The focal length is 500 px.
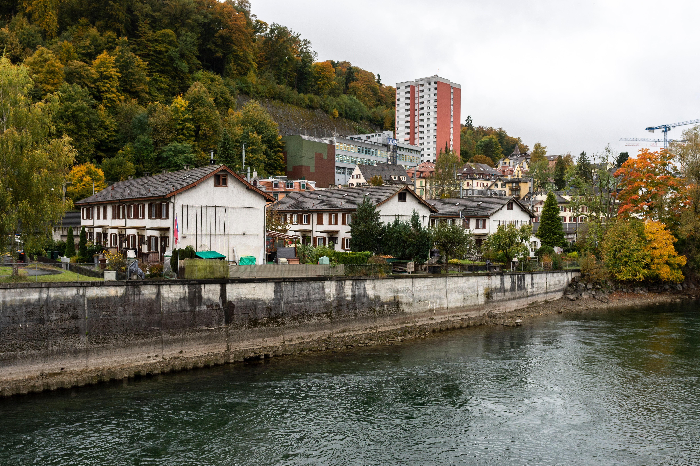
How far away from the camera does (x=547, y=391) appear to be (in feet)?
85.7

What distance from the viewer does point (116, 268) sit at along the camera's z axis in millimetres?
27156

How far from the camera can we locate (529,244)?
6078cm

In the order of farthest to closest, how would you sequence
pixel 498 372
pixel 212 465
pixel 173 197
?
pixel 173 197 > pixel 498 372 > pixel 212 465

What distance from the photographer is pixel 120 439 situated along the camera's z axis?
63.3 ft

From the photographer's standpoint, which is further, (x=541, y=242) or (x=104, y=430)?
(x=541, y=242)

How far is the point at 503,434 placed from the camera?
20906 mm

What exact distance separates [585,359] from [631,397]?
629 cm

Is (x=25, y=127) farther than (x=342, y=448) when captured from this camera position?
Yes

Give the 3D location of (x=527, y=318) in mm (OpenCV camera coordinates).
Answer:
(16161, 7799, 45938)

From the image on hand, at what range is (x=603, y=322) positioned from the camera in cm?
4444

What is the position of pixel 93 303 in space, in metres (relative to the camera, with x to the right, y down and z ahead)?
(-13.00, 3.57, 25.59)

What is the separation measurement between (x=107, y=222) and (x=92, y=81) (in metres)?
42.5

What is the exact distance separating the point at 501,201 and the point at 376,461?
50.2m

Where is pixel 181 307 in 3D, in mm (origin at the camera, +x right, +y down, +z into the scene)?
(-9463, 4218, 28422)

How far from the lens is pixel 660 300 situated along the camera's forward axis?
56.0 meters

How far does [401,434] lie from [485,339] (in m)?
18.4

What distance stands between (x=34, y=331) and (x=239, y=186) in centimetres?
1902

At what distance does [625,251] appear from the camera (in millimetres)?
55562

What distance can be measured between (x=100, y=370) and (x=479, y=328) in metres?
28.4

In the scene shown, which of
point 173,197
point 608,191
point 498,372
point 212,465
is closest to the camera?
point 212,465

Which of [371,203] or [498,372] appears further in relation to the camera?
[371,203]

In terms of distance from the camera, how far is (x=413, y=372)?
2878 cm
